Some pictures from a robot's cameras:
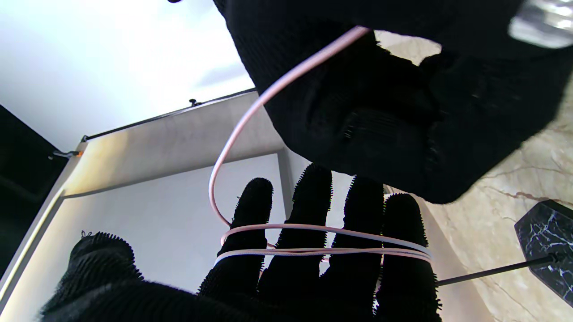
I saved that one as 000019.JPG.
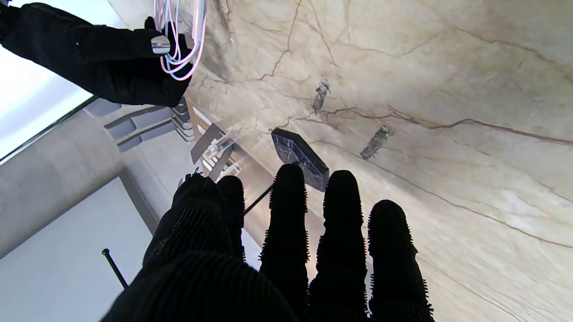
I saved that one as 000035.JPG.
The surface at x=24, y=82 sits 46.7 in from the camera.
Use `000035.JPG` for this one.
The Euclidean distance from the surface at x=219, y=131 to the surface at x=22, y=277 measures 24.1 in.
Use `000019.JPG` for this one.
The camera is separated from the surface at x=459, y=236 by 15.9 in.
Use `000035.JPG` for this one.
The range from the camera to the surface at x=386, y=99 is 5.4 in.
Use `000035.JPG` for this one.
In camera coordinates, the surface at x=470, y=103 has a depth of 4.0 in.
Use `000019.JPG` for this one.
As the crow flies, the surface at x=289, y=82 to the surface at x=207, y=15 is 61.3 in.
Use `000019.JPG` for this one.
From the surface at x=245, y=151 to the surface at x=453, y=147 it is 30.6 in.
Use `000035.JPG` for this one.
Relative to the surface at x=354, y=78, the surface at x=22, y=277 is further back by 17.5 in.
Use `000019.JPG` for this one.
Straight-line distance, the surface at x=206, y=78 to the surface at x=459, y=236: 63.5 in.
